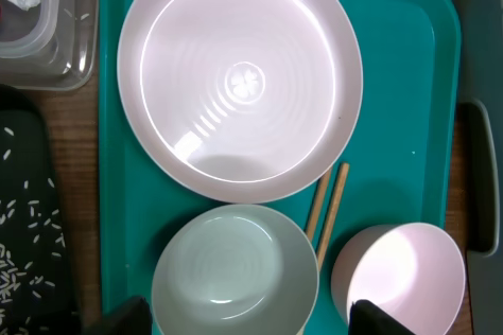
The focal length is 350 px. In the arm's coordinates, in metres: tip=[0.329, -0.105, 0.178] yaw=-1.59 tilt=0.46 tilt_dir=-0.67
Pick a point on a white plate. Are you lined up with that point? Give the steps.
White plate: pixel (242, 73)
Where the gripper would land: (182, 213)
Error right in the picture ~ 0.046 m
Error up in the picture ~ 0.109 m
Picture right, in the arm's axes = (cos(yaw), sin(yaw)) = (cos(-1.59), sin(-1.59)) = (-0.019, -1.000)
Picture up, in the arm's axes = (-sin(yaw), cos(yaw)) = (1.000, -0.019)
Move = error right * picture right + error up * picture up = 0.046 * (-0.019, -1.000) + 0.109 * (1.000, -0.019) = (0.108, -0.048) m
New position = tip + move = (0.329, -0.105) + (0.108, -0.048) = (0.437, -0.153) m
Distance to move = sqrt(0.108**2 + (-0.048)**2) = 0.118 m
Lined up (within 0.02 m)? 0.118 >= 0.02, so no
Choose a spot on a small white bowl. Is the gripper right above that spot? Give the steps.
Small white bowl: pixel (400, 266)
Where the gripper would land: (182, 213)
Error right in the picture ~ 0.206 m
Error up in the picture ~ -0.058 m
Picture right, in the arm's axes = (cos(yaw), sin(yaw)) = (cos(-1.59), sin(-1.59)) = (-0.019, -1.000)
Picture up, in the arm's axes = (-sin(yaw), cos(yaw)) = (1.000, -0.019)
Move = error right * picture right + error up * picture up = 0.206 * (-0.019, -1.000) + (-0.058) * (1.000, -0.019) = (-0.062, -0.205) m
New position = tip + move = (0.329, -0.105) + (-0.062, -0.205) = (0.267, -0.310) m
Distance to move = sqrt((-0.062)**2 + (-0.205)**2) = 0.214 m
Lined up (within 0.02 m)? 0.214 >= 0.02, so no
